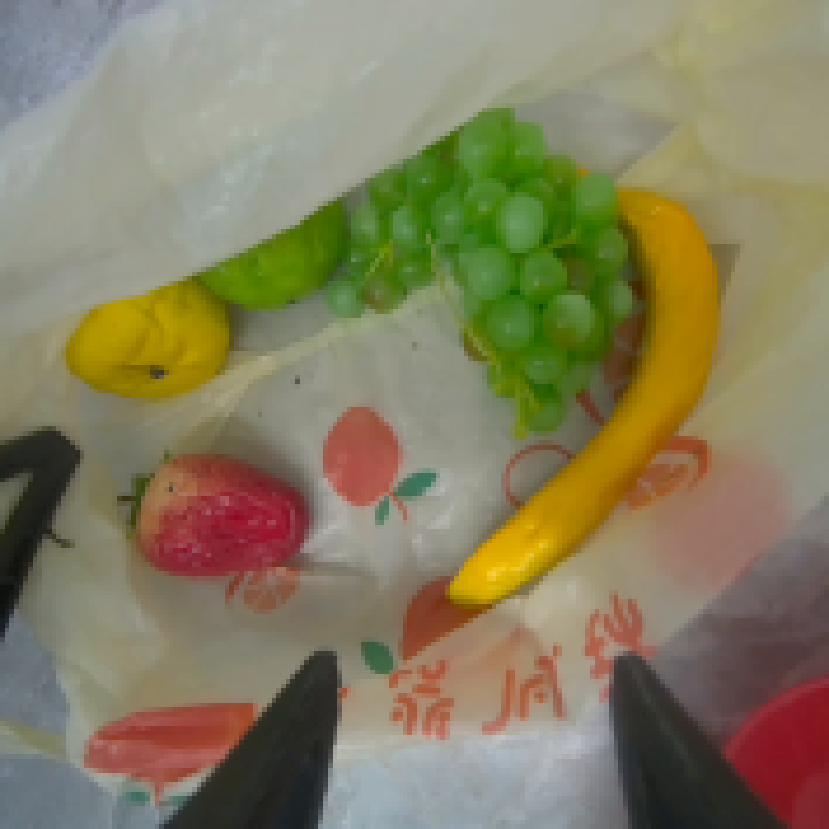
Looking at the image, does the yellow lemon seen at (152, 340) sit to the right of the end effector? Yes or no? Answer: no
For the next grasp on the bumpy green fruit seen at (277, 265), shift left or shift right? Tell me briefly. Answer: To reach the bumpy green fruit seen at (277, 265), the hand has to go left.
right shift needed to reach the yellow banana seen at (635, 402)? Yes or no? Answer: yes
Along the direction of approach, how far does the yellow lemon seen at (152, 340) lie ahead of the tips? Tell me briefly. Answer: The approach-axis offset between the TCP and the yellow lemon seen at (152, 340) is 11.9 cm.
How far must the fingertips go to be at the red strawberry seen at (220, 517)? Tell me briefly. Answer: The separation between the fingertips and the red strawberry seen at (220, 517) measures 14.8 cm.
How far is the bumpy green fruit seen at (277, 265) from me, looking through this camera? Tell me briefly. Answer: The bumpy green fruit seen at (277, 265) is at a depth of 19.5 cm.
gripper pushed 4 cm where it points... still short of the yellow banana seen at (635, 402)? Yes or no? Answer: yes
